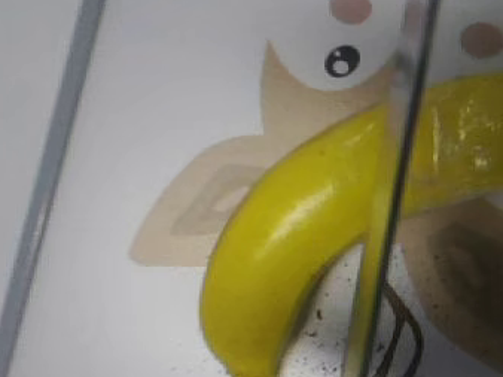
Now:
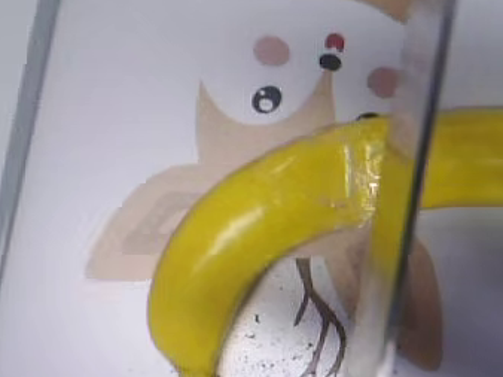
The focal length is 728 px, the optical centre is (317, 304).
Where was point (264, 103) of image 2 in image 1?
[338, 66]
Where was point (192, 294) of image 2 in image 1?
[249, 280]
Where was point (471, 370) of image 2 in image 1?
out of view
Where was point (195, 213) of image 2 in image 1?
[257, 186]
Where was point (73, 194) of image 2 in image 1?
[120, 166]
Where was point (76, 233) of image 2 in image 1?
[121, 210]
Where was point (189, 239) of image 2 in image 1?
[249, 215]
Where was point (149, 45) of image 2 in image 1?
out of view
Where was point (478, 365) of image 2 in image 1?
out of view
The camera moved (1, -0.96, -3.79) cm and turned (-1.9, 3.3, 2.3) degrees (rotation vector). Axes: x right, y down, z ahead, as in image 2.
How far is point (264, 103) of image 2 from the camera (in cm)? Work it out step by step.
Same point in image 1: (338, 66)
Lens distortion: small
Corrected for the turn = (338, 66) rotated by (1.9, -3.3, -2.3) degrees = (286, 39)
Parallax in y = 39 − 103 = -64 px
Pixels from centre = 39 − 304 = -265 px
Depth = (focal length × move down − pixels from centre × move ahead) / parallax = (728 × (-0.96) − (-265) × (-3.79)) / (-64) = (-698.88 − 1004.35) / (-64) = -1703.23 / (-64) = 26.6 cm
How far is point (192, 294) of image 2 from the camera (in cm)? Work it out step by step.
Same point in image 1: (249, 280)
Lens distortion: small
Corrected for the turn = (249, 280) rotated by (1.9, -3.3, -2.3) degrees = (205, 259)
Parallax in y = 259 − 294 = -35 px
Pixels from centre = 259 − 304 = -45 px
Depth = (focal length × move down − pixels from centre × move ahead) / parallax = (728 × (-0.96) − (-45) × (-3.79)) / (-35) = (-698.88 − 170.55) / (-35) = -869.43 / (-35) = 24.8 cm
